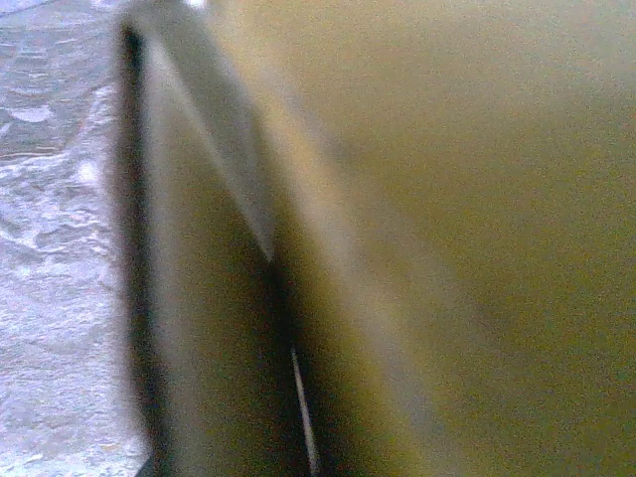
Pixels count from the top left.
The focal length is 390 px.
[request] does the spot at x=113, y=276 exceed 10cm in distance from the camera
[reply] yes
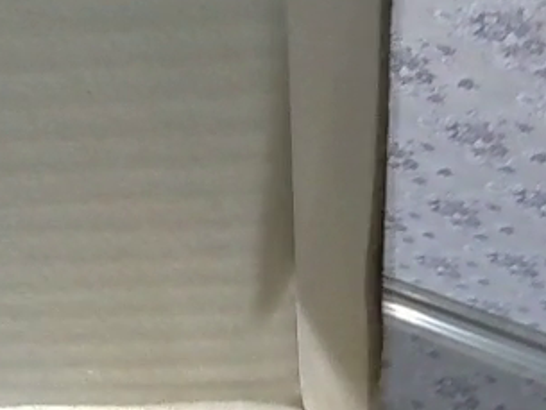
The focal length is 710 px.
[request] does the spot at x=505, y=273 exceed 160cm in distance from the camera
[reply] no
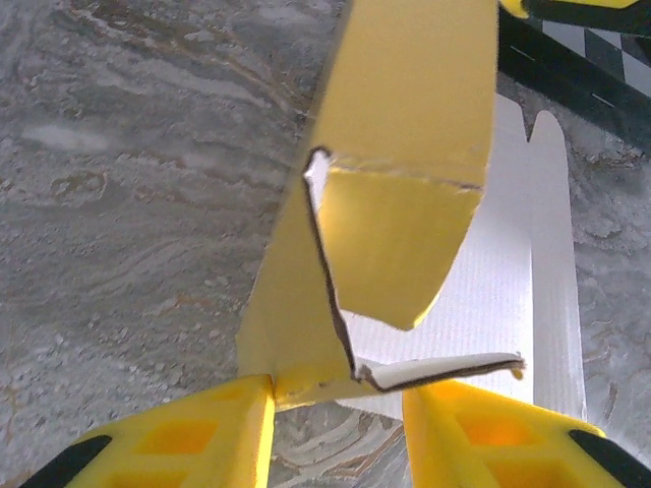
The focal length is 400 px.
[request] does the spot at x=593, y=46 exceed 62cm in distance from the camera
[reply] no
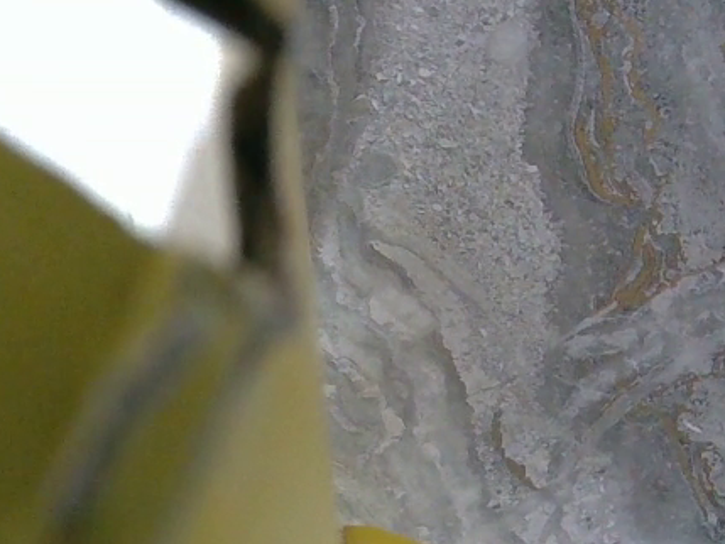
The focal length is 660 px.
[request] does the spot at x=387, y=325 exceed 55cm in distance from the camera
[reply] no
